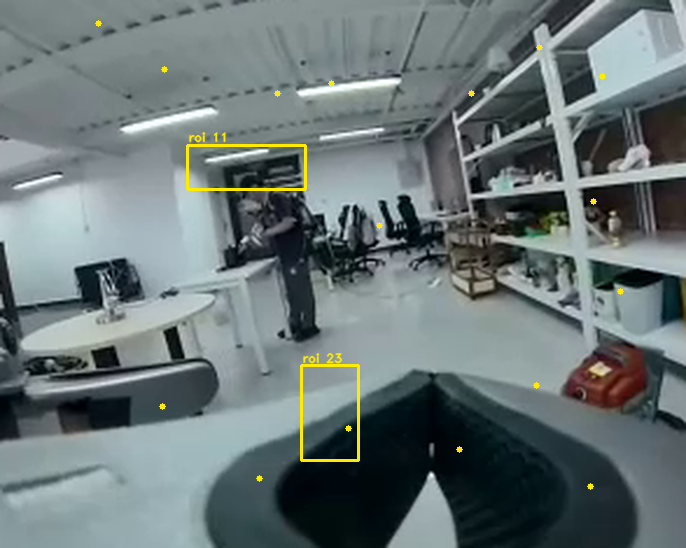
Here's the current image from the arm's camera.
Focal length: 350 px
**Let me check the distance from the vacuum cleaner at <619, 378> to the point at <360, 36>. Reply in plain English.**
3.61 metres

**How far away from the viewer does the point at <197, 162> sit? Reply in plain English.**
Depth: 6.07 metres.

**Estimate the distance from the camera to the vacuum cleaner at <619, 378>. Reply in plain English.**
0.85 metres from the camera.

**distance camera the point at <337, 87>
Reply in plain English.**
About 3.59 metres from the camera.

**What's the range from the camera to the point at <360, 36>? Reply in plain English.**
The depth is 3.08 metres.

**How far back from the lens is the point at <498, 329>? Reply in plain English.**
I'd estimate 2.47 metres.

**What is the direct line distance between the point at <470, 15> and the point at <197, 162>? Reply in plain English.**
That's roughly 5.12 metres.

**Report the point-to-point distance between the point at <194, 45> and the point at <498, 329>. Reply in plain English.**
My estimate is 3.67 metres.

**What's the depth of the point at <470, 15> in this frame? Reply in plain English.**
Approximately 2.71 metres.

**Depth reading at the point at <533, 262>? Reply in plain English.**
Roughly 2.89 metres.

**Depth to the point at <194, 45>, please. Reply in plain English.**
2.92 metres, roughly.

